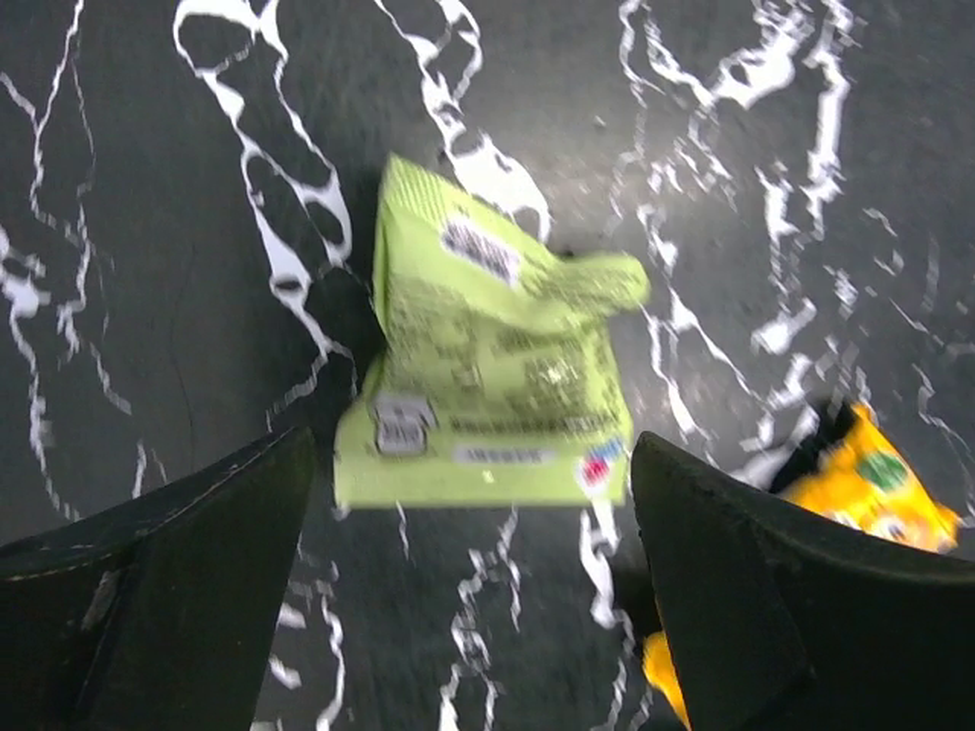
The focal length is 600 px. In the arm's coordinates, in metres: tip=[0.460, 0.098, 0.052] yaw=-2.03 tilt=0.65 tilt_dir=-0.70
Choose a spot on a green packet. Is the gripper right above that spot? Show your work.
Green packet: pixel (492, 404)
Spot straight below the gripper: (459, 424)
Error right in the image ≈ 0.009 m
Error up in the image ≈ 0.008 m
Image right, in the arm's axes = (cos(yaw), sin(yaw)) = (cos(-2.03), sin(-2.03)) = (-0.443, -0.896)
Image up, in the arm's axes = (-sin(yaw), cos(yaw)) = (0.896, -0.443)
Move = error right × image right + error up × image up = 0.009 × (-0.443, -0.896) + 0.008 × (0.896, -0.443) = (0.003, -0.012) m
New position = tip + move = (0.460, 0.098) + (0.003, -0.012) = (0.463, 0.086) m
Length of the move = √(0.003² + (-0.012)²) = 0.012 m
Lined up (within 0.02 m)? 0.012 < 0.02, so yes
